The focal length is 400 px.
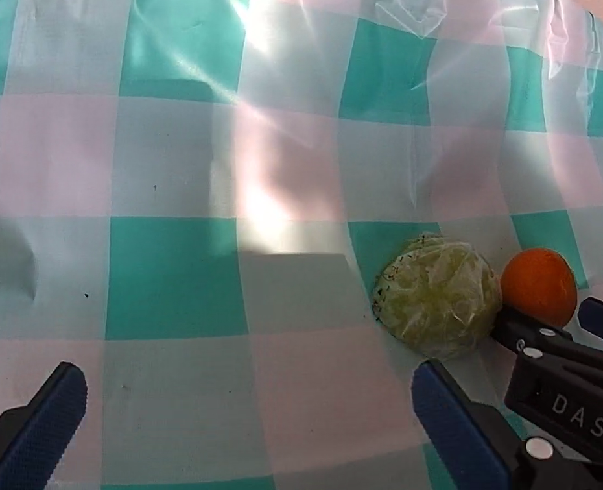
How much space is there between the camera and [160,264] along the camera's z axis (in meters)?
0.160

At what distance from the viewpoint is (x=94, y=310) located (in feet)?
0.465

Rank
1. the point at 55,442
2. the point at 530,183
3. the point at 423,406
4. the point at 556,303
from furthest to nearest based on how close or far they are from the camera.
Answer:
the point at 530,183, the point at 556,303, the point at 423,406, the point at 55,442

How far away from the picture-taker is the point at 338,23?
0.179m

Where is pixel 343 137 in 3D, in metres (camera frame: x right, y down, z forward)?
(0.023, -0.057, 0.208)

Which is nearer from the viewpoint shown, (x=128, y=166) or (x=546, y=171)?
(x=128, y=166)

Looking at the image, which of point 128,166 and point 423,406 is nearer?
point 423,406

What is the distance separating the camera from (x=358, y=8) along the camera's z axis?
0.584 ft

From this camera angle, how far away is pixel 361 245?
0.645 feet

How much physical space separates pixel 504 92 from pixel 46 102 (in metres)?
0.256

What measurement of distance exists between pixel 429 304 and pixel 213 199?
0.105 meters

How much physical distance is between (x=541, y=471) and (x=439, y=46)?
0.212 m

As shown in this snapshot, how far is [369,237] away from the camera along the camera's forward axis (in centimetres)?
20.1

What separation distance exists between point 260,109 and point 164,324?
110 mm

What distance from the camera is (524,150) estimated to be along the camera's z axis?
0.770 ft

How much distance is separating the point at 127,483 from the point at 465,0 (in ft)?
0.918

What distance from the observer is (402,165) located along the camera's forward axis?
0.217 meters

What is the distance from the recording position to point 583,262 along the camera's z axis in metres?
0.226

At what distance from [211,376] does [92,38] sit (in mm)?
155

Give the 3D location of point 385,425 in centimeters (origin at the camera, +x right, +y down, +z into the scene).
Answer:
(3.3, 6.7, 13.7)

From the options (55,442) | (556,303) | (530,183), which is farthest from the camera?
(530,183)

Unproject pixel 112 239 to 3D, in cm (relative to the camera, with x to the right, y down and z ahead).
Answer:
(-8.0, -0.3, 15.7)

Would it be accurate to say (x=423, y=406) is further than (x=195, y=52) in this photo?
No
